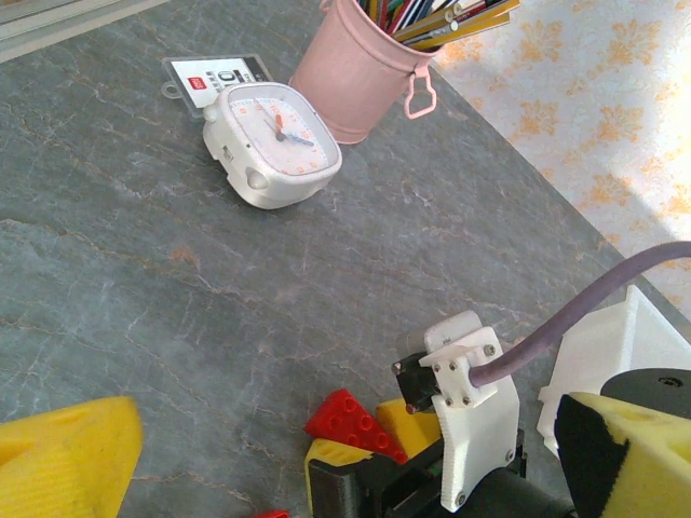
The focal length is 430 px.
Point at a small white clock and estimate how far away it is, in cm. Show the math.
Position in the image: (276, 151)
Edge pixels: (234, 87), (305, 197)
Size in pixels = √((305 − 234)² + (197 − 87)²) = 131 px
Real size ≈ 9.5 cm
Depth = focal length × real size ÷ size in pixels = 430 × 9.5 ÷ 131 = 31.2 cm
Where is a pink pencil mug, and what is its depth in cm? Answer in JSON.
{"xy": [356, 70], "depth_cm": 33.5}
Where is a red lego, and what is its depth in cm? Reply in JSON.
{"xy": [341, 421], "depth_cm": 26.6}
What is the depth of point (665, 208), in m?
0.565
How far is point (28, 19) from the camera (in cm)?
29.7
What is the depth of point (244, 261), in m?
0.302
